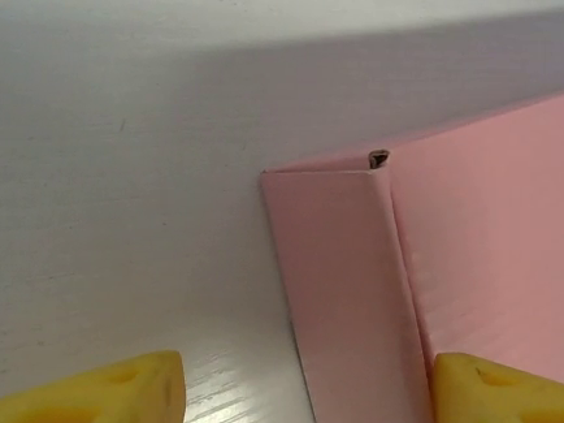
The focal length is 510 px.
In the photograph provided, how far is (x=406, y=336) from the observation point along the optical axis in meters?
0.086

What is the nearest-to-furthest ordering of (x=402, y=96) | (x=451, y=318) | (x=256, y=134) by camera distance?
(x=451, y=318)
(x=256, y=134)
(x=402, y=96)

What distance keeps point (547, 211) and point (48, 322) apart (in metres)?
0.102

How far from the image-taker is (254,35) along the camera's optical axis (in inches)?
4.48

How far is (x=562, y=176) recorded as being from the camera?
0.357ft

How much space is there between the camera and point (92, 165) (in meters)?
0.098

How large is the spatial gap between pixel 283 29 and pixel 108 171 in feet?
0.171

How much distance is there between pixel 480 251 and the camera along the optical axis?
0.308ft

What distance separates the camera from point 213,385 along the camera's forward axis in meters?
0.112

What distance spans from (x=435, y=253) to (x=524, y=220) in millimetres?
27

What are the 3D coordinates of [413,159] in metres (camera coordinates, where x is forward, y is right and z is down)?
(0.087, 0.023, -0.009)

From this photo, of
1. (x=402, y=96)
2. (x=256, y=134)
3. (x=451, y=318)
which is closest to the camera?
(x=451, y=318)

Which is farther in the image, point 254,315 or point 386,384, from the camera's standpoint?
point 254,315

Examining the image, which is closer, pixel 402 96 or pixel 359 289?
pixel 359 289

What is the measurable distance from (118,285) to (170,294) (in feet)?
0.036

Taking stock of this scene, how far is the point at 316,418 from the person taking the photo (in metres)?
0.124

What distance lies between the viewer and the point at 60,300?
0.096 meters

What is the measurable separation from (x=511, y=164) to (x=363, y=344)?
0.046 metres

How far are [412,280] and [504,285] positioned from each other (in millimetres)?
25

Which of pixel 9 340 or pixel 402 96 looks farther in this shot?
pixel 402 96

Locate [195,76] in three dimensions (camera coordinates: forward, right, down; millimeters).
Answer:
(107, -18, -29)

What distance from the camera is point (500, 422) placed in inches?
2.61

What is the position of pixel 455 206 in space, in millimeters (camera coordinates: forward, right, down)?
(91, 31, -1)
